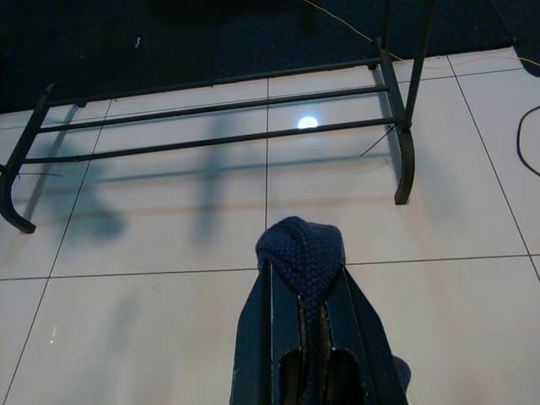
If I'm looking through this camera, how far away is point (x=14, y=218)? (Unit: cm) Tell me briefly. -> Seen from the camera, point (x=14, y=218) lies at a depth of 88.6 centimetres.
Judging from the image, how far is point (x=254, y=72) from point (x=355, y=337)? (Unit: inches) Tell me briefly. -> The Euclidean distance from point (x=254, y=72) to point (x=355, y=337) measures 45.2 inches.
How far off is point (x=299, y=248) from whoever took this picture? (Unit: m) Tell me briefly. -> From where the picture was taken, point (x=299, y=248) is about 0.087 metres away.
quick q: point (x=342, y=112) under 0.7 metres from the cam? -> nope
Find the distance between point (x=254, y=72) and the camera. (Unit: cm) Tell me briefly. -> Looking through the camera, point (x=254, y=72) is about 112.8 centimetres away.
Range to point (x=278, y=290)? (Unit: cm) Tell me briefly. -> From the lens, point (x=278, y=290) is about 8.1 centimetres away.
